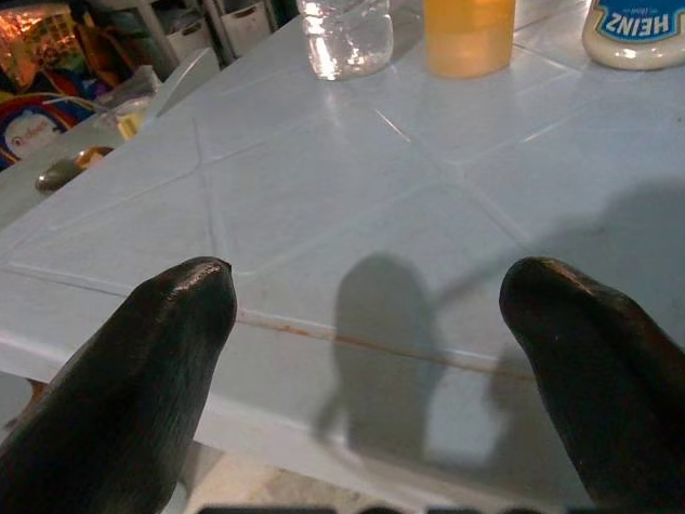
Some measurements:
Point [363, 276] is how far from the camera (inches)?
6.5 inches
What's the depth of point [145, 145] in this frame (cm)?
31.6 centimetres
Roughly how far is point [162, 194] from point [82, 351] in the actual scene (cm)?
20.2 centimetres
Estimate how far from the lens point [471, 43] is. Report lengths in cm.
25.9 centimetres
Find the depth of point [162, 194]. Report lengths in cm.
25.4 centimetres
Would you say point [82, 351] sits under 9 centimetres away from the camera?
Yes
